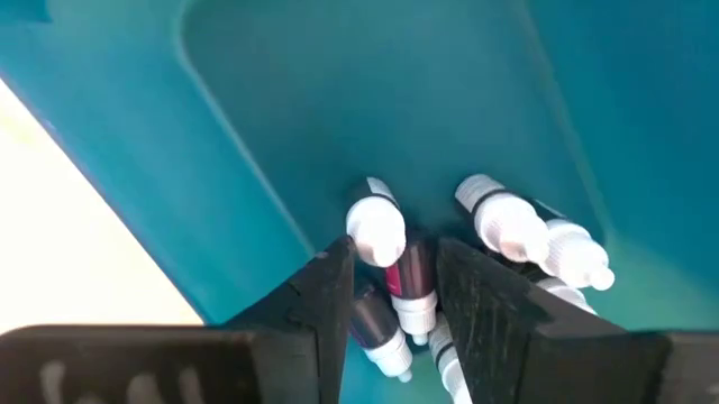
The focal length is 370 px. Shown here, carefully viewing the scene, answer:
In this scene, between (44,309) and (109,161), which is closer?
(109,161)

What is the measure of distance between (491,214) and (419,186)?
0.110 feet

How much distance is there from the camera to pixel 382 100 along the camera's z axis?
0.417ft

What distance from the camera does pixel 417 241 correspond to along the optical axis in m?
0.127

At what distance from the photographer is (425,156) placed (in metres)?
0.133

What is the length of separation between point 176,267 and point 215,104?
0.066 meters

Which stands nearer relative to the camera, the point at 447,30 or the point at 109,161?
the point at 109,161

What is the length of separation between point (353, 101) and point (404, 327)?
85 mm

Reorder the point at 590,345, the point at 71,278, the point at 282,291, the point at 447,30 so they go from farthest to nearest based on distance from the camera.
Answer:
the point at 71,278, the point at 447,30, the point at 282,291, the point at 590,345

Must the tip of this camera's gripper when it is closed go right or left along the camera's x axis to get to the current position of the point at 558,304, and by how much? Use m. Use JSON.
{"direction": "right", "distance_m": 0.026}

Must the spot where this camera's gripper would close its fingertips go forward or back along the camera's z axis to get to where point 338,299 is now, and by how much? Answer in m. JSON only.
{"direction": "back", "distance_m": 0.026}

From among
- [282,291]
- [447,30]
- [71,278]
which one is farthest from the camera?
[71,278]

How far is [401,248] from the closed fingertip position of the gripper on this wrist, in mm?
6

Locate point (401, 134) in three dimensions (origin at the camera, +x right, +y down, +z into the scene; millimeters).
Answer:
(15, -25, 130)

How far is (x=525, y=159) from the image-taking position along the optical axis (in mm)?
134

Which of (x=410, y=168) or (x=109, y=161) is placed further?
(x=410, y=168)

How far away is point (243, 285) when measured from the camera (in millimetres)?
104

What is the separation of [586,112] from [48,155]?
0.630ft

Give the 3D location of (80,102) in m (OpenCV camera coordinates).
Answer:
(-0.059, -0.021, 0.077)

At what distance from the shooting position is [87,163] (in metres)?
0.073

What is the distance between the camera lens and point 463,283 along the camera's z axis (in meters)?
0.084

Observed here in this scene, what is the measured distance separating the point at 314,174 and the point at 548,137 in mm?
86

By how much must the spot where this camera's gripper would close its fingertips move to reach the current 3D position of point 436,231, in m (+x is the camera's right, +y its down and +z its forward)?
(0.019, -0.008, 0.032)

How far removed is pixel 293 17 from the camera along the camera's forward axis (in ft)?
0.391

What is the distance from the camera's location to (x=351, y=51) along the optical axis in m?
0.123

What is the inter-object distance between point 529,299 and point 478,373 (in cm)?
2.3

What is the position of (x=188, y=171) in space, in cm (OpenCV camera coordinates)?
(-4.8, -0.9, 10.2)
